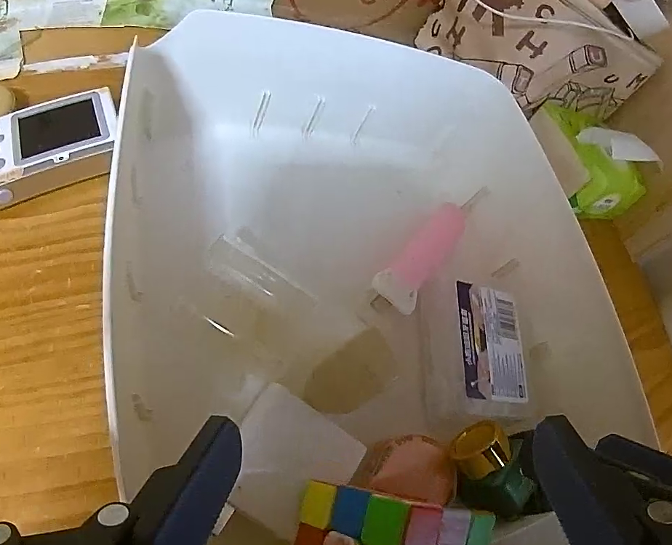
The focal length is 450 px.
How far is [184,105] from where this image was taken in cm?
24.8

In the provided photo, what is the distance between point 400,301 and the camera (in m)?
0.260

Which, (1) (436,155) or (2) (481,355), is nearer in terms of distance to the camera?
(2) (481,355)

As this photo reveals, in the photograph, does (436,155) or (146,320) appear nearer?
(146,320)

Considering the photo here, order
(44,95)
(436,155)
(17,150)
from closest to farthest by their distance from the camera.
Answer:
(17,150)
(44,95)
(436,155)

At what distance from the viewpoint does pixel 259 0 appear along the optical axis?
35.2cm

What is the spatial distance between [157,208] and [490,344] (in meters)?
0.198

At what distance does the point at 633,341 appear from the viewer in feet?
1.147

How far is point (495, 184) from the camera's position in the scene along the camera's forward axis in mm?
287

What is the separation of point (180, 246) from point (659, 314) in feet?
1.523

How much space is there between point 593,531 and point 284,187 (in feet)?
0.811

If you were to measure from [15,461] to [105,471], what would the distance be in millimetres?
46

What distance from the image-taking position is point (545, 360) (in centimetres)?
24.7

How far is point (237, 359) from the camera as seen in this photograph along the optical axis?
21.2 cm

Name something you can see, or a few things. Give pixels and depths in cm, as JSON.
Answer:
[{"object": "bin", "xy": [150, 283], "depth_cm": 21.1}, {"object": "tube", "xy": [430, 247], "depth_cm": 29.1}]

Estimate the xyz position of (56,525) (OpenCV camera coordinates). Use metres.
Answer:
(-0.127, 0.106, 0.145)

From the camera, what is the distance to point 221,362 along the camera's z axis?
8.19 inches

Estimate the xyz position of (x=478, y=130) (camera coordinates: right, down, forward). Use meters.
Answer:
(0.100, -0.104, 0.300)
